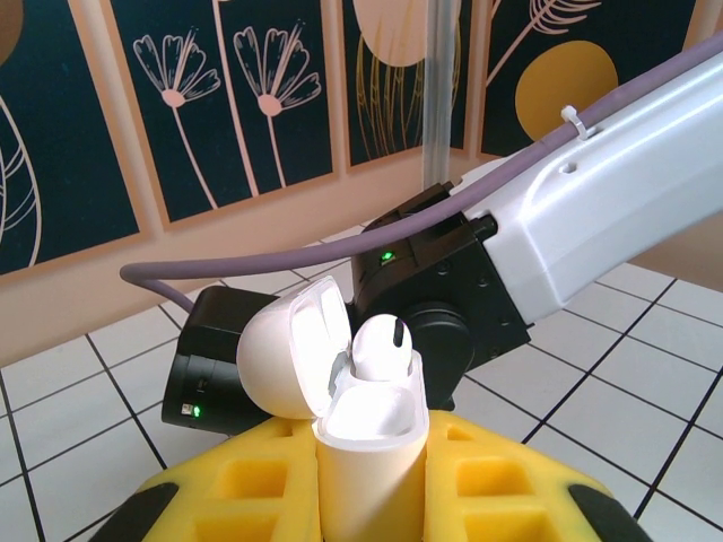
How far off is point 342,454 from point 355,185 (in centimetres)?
82.0

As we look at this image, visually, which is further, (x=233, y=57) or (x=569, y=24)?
(x=569, y=24)

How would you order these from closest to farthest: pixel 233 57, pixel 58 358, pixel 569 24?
pixel 58 358 → pixel 233 57 → pixel 569 24

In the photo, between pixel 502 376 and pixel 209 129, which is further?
pixel 209 129

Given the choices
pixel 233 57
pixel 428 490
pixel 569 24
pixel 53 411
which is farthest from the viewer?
pixel 569 24

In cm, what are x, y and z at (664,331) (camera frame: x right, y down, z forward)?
(38.4, 7.3, 55.7)

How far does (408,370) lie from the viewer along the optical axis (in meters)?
0.103

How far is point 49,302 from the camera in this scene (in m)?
0.568

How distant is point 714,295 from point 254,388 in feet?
2.461

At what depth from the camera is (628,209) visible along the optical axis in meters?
0.169

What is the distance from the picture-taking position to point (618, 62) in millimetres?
681

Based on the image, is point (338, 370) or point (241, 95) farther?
point (241, 95)

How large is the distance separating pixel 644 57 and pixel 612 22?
7.2 centimetres

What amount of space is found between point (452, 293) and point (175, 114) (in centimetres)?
55.7

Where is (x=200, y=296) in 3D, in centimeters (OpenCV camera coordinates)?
(-7.5, 1.1, 21.2)

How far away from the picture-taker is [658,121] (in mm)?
161

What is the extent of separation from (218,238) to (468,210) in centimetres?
58.7

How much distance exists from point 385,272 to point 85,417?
0.449 metres

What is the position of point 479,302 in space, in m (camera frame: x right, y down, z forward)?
(0.047, 0.011, 0.176)

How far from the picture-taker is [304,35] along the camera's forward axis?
2.259ft

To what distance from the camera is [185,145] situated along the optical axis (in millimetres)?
622

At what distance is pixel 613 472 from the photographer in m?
0.390

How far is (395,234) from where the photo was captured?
6.89 inches
